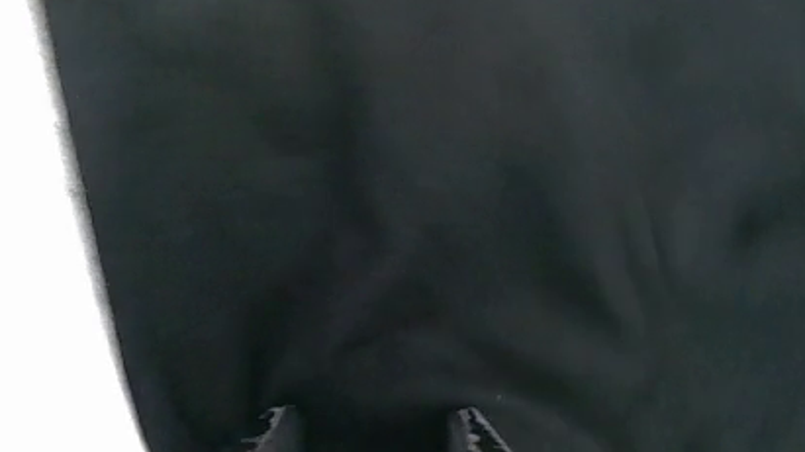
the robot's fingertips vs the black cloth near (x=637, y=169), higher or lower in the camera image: lower
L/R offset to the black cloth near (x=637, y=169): right 2.1 inches
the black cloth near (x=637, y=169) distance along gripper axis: 1.5 inches
